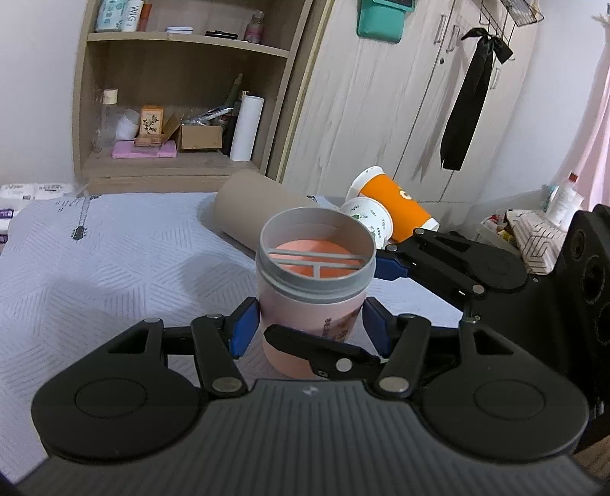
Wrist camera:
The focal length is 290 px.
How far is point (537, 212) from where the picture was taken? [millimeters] 671 mm.
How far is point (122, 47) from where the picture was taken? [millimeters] 536 mm.
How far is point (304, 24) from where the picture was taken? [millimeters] 520 mm.
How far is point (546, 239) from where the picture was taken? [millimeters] 532 mm.
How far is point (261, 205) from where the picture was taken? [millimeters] 265 mm.
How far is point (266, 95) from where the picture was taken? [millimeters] 658 mm.
